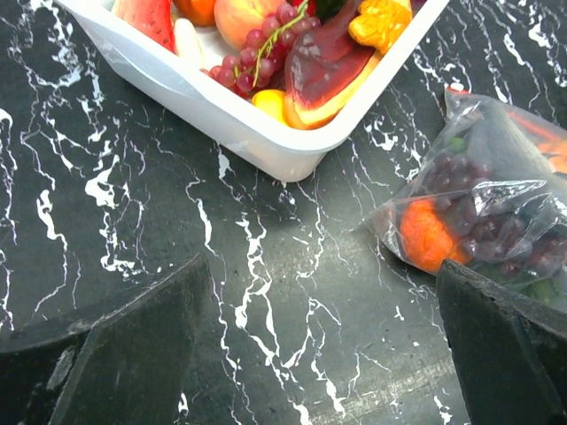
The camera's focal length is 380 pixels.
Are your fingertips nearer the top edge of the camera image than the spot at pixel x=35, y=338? Yes.
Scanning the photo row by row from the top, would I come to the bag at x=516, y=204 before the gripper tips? Yes.
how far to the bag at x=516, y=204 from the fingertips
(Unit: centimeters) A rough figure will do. 24cm.
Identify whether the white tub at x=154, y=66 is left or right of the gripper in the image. Left.
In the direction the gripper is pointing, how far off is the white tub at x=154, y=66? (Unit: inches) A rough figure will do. 8in.
